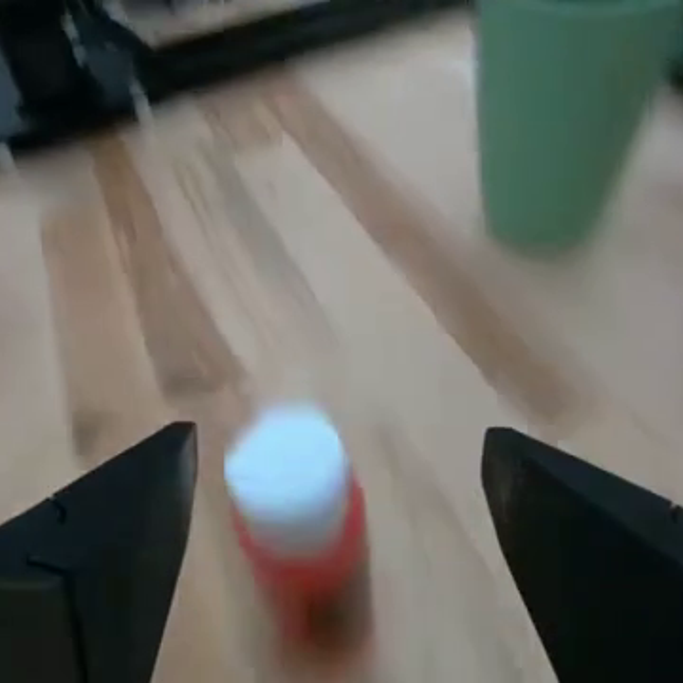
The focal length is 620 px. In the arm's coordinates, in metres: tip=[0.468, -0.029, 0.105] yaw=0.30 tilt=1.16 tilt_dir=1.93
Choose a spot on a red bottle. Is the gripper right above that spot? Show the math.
Red bottle: at (298, 513)
Where the gripper would land: (375, 680)
Error right in the image ~ -0.011 m
Error up in the image ~ 0.002 m
Image right, in the arm's axes = (cos(yaw), sin(yaw)) = (cos(0.30), sin(0.30)) = (0.955, 0.296)
Image up, in the arm's axes = (-sin(yaw), cos(yaw)) = (-0.296, 0.955)
Move = error right * image right + error up * image up = -0.011 * (0.955, 0.296) + 0.002 * (-0.296, 0.955) = (-0.011, -0.001) m
Target = tip + move = (0.468, -0.029) + (-0.011, -0.001) = (0.457, -0.030) m
Distance to move = sqrt((-0.011)**2 + (-0.001)**2) = 0.011 m
Lined up (within 0.02 m)? 0.011 < 0.02, so yes
